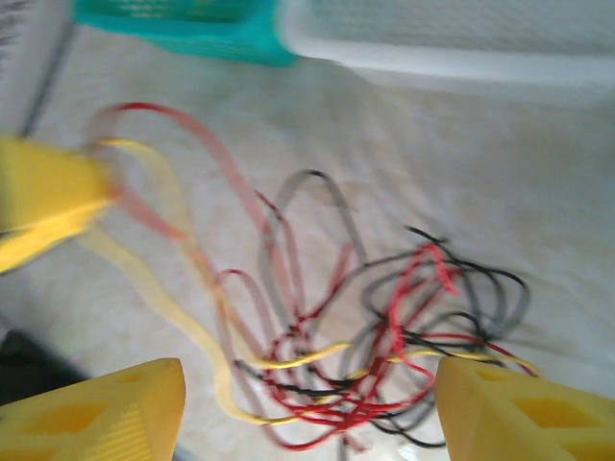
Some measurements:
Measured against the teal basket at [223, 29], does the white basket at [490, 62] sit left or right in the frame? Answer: right
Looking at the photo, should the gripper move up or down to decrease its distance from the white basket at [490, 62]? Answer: up
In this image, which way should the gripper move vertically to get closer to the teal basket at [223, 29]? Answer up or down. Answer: up
